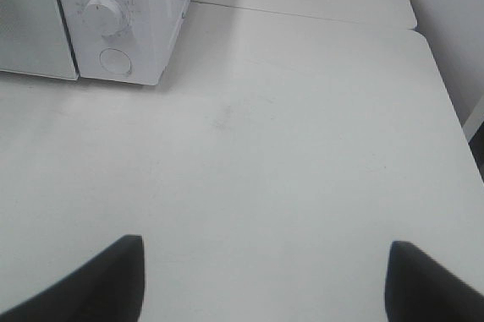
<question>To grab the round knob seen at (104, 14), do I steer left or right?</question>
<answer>left</answer>
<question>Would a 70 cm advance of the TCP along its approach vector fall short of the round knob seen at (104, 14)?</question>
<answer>no</answer>
